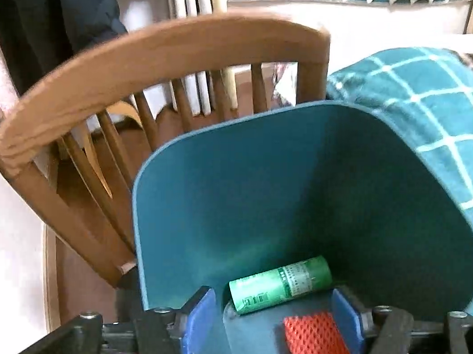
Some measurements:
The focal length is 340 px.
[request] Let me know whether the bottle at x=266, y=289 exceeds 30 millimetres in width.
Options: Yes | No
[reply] Yes
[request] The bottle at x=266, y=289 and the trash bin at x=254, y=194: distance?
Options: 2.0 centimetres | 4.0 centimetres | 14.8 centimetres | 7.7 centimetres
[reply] 14.8 centimetres
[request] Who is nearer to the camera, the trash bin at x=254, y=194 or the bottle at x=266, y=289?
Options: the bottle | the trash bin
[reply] the trash bin
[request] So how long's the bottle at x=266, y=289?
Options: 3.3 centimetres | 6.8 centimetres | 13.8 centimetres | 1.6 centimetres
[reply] 13.8 centimetres
